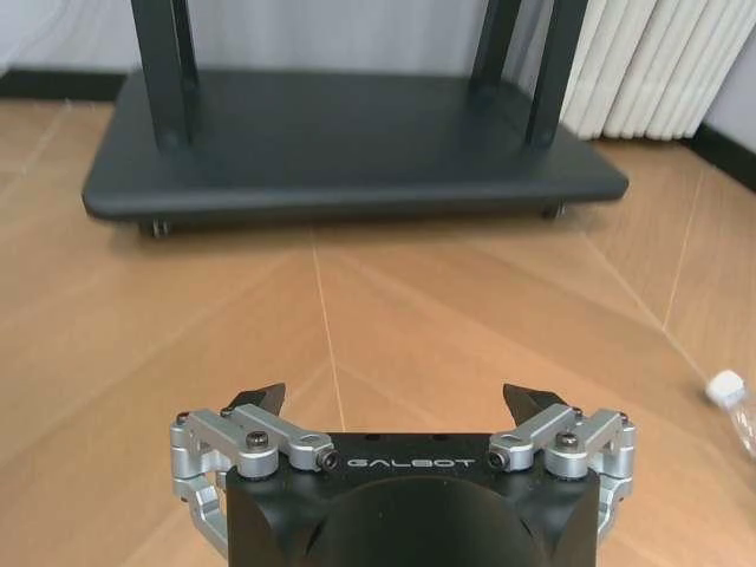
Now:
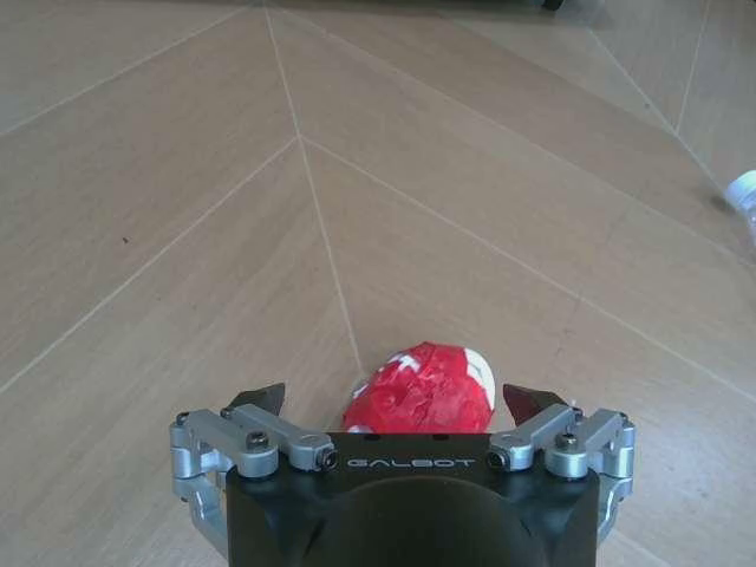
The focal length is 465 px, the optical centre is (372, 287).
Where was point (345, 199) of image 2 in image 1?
[364, 411]
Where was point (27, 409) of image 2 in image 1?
out of view
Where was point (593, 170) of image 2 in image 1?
[581, 372]
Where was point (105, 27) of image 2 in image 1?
[199, 277]
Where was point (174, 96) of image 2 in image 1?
[241, 329]
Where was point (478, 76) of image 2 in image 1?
[482, 289]
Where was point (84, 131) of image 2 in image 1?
[177, 364]
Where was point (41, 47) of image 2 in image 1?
[156, 298]
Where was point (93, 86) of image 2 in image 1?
[186, 326]
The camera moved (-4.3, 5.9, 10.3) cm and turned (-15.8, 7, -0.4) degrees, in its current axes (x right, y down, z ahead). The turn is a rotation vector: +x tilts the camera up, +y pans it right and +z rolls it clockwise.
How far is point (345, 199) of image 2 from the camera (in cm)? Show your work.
Same point in image 1: (364, 411)
Lens distortion: small
Corrected for the turn = (364, 411) rotated by (15.8, -7, 0.4) degrees = (307, 280)
Shift in y = 280 - 199 = 81 px
Pixels from centre = 280 - 287 = -7 px
Depth = (focal length * move down - pixels from centre * move ahead) / shift = (465 * 5.9 - (-7) * 10.3) / 81 = (2743.5 - (-72.1)) / 81 = 2815.6 / 81 = 34.8 cm
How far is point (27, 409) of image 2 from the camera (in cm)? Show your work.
Same point in image 1: out of view, so can't triangulate
Depth ≈ 22.0 cm
